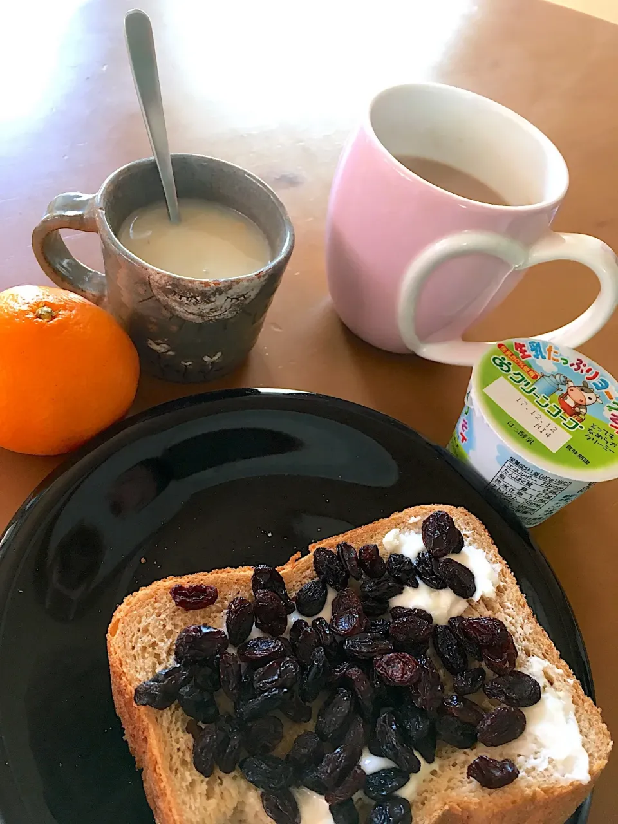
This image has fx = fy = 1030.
What would you say the width of the ceramic mug seen at (161, 295) is?
[a] 2.2 cm
[b] 4.1 cm
[c] 13.8 cm
[d] 7.5 cm
d

Okay, and how long is the white rim of mug seen at (500, 111)?
[a] 8.3 cm
[b] 5.9 cm
a

Length of the beige drink in mug seen at (196, 241) (longest side)?
[a] 27.0 cm
[b] 58.3 cm
[c] 5.8 cm
[d] 12.5 cm
c

Tell which is farther away: the white mug interior seen at (471, 141) or the ceramic mug seen at (161, 295).
[a] the white mug interior
[b] the ceramic mug
a

Along the viewing direction, how far away is the white rim of mug seen at (500, 111)?
[a] 175.7 cm
[b] 85.2 cm
[c] 41.3 cm
c

